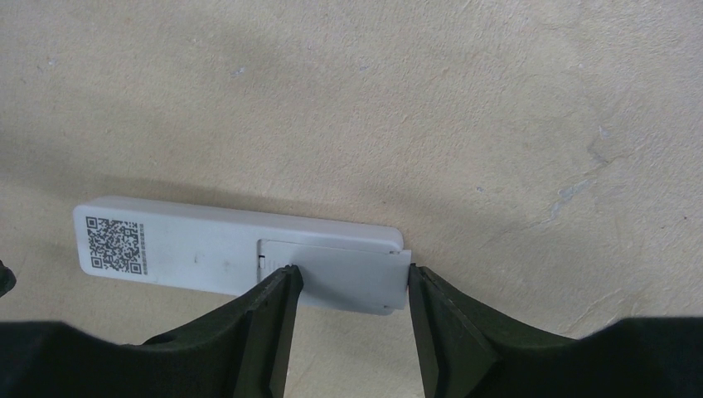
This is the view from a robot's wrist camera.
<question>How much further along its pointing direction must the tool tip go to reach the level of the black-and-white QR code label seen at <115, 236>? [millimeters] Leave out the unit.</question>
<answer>17</answer>
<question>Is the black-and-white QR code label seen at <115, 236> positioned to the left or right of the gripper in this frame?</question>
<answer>left</answer>
